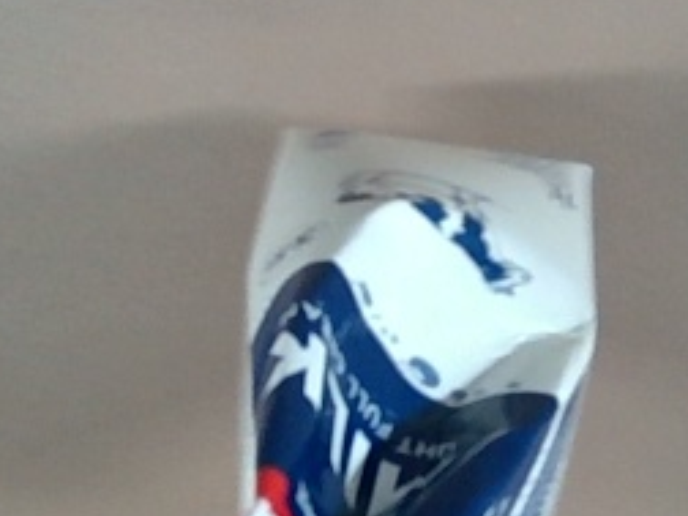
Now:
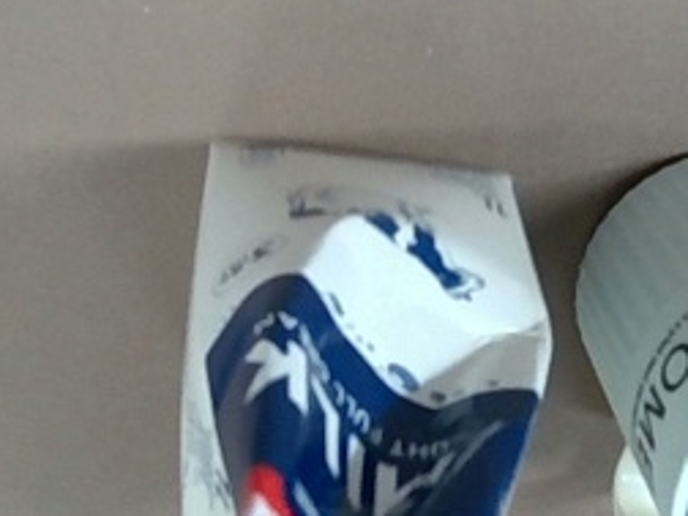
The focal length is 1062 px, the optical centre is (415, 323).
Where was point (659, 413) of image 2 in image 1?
out of view
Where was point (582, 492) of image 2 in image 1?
out of view
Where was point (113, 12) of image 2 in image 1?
out of view
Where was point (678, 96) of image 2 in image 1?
out of view
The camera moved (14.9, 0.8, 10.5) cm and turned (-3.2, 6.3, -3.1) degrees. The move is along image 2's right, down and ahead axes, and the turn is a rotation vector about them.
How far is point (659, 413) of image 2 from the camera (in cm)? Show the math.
Same point in image 1: out of view, so can't triangulate
Estimated depth: about 21.3 cm
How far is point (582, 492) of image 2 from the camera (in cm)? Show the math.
Same point in image 1: out of view, so can't triangulate
Estimated depth: about 31.5 cm
